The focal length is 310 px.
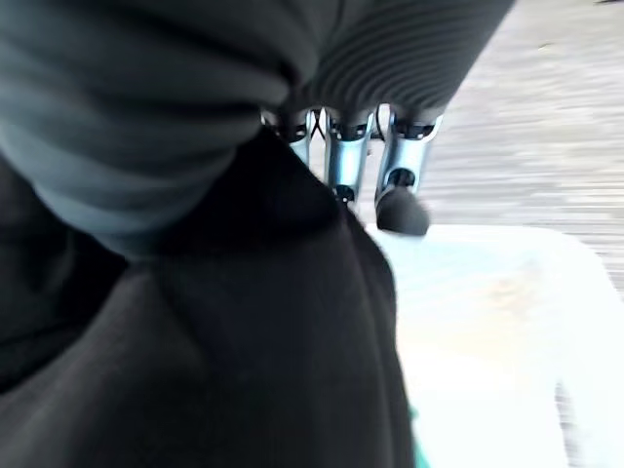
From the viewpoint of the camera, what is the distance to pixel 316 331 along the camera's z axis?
0.265 feet

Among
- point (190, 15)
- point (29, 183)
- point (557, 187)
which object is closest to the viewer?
point (190, 15)

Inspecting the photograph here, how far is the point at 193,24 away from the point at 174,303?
0.060m

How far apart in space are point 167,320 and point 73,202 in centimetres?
3.5

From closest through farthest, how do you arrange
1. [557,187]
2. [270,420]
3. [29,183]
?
[270,420]
[29,183]
[557,187]

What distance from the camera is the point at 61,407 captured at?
0.068m

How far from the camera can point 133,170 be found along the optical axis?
0.066 m

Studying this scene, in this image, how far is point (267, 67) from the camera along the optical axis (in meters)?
0.062

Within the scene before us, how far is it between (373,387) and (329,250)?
0.039 meters

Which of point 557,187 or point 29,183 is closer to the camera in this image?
point 29,183

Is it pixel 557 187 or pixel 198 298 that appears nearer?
pixel 198 298

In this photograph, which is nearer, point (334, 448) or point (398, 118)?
point (334, 448)

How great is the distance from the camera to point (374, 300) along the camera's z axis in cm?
9.5

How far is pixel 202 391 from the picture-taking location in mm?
71

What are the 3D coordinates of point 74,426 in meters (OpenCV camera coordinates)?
(-0.047, 0.037, 0.065)

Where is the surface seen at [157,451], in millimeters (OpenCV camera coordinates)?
(-32, 47, 71)

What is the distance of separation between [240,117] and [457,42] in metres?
0.061

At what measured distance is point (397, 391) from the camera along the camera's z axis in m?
0.091

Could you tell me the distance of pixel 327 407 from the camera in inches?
2.95

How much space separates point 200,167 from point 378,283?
6.6cm

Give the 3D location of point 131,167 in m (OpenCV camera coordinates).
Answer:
(-0.036, -0.018, 0.066)

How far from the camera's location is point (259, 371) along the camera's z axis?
0.245ft
